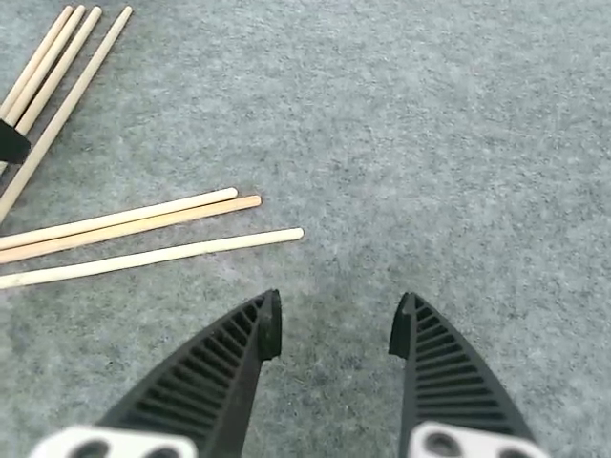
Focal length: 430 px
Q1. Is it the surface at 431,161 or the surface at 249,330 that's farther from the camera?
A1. the surface at 431,161

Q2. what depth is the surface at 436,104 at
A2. 255 mm

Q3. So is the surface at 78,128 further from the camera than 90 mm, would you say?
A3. yes

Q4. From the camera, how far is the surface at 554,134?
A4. 251 mm

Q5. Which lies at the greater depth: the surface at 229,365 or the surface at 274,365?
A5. the surface at 274,365

